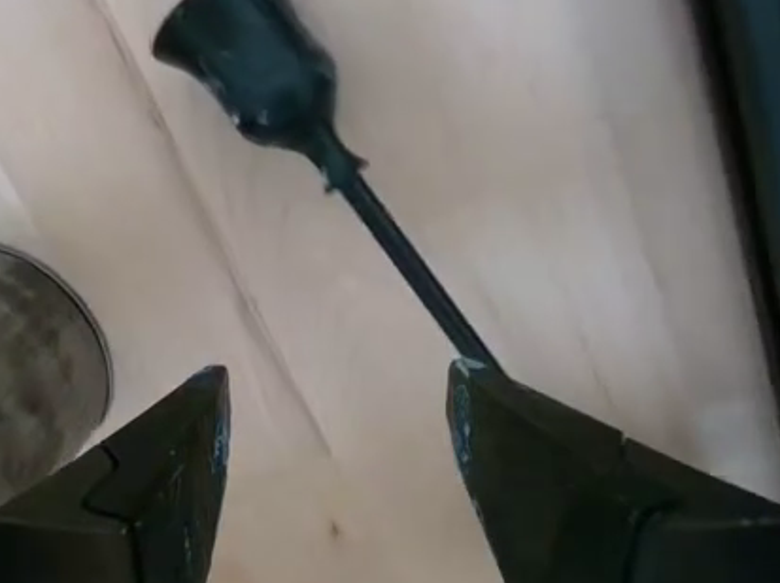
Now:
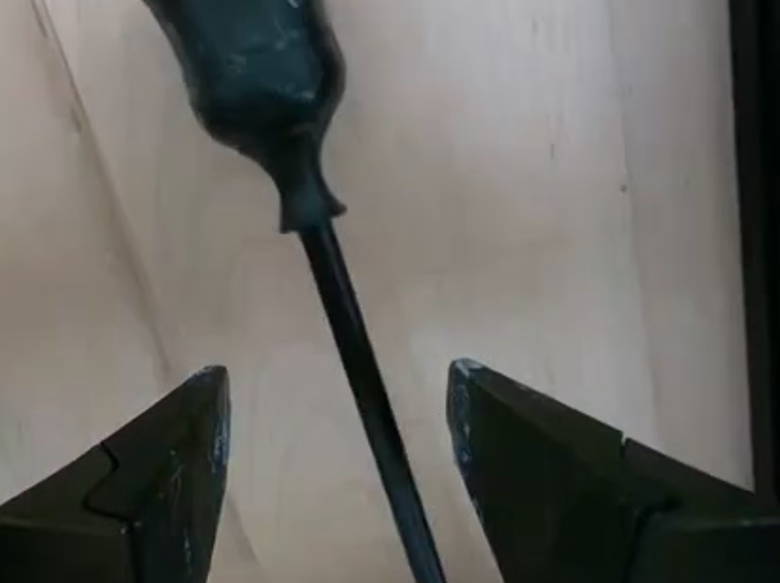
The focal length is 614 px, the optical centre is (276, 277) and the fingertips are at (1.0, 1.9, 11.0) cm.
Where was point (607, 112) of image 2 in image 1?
[574, 59]
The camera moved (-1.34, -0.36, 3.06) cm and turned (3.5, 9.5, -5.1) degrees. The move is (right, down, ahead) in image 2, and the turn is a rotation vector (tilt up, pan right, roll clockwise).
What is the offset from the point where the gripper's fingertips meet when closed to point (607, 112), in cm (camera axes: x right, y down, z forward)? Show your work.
Match in image 1: (574, 59)
Lens distortion: small
Corrected for the turn = (574, 59) rotated by (-3.5, -9.5, 5.1) degrees = (467, 133)
Disparity in x = 467 - 607 = -140 px
Pixels from centre = 467 - 276 = 191 px
Depth = (focal length × move right - pixels from centre × move ahead) / disparity = (614 × (-1.34) - 191 × 3.06) / (-140) = (-822.76 - 584.46) / (-140) = -1407.22 / (-140) = 10.1 cm
Right of the camera = (x - centre x) × depth / focal length = (607 - 276) × 10.1 / 614 = 5.4 cm
Down from the camera = (y - centre y) × depth / focal length = (112 - 277) × 10.1 / 614 = -2.7 cm
From the fingertips = (right, down, depth) - fingertips = (5.4, -2.7, 10.1) - (1.0, 1.9, 11.0) = (4.4, -4.6, -0.9) cm
Would the fingertips close on that exact spot? no
